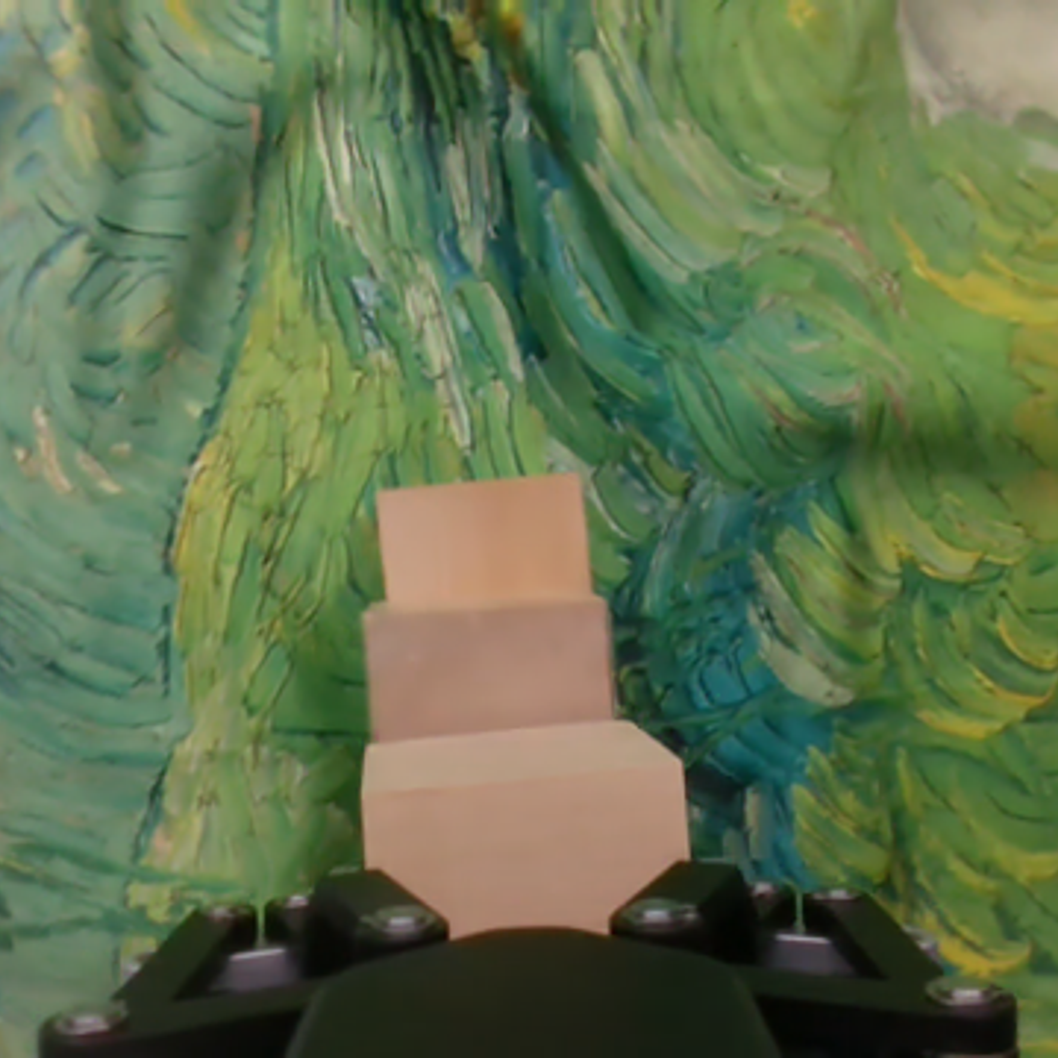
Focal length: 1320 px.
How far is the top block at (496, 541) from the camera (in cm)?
36.4
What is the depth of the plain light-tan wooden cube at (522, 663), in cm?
30.2
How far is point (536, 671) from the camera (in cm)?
30.5
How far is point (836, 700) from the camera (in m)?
0.427
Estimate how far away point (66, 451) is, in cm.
41.0
